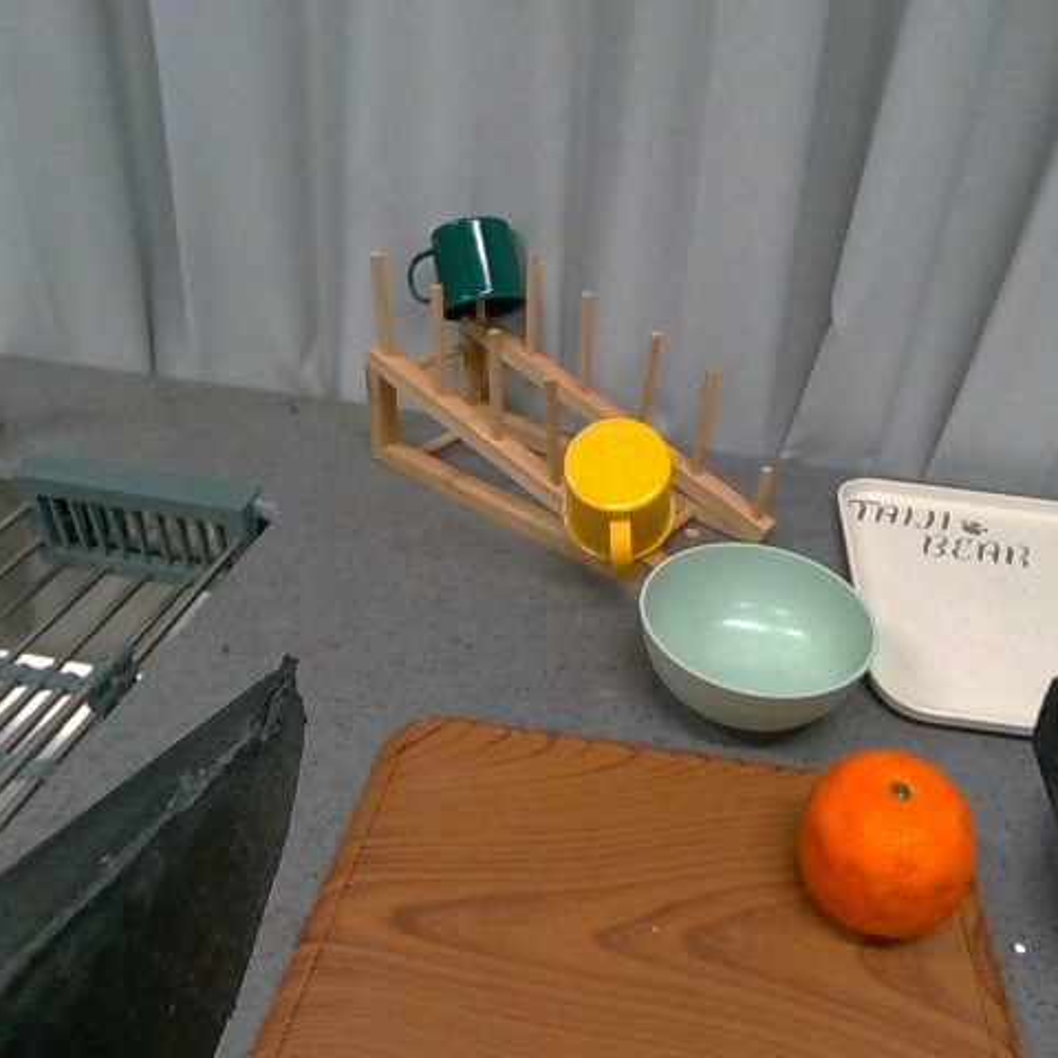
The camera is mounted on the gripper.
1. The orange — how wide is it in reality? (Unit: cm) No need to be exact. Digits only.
7
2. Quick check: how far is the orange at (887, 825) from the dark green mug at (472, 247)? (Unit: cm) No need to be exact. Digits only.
53
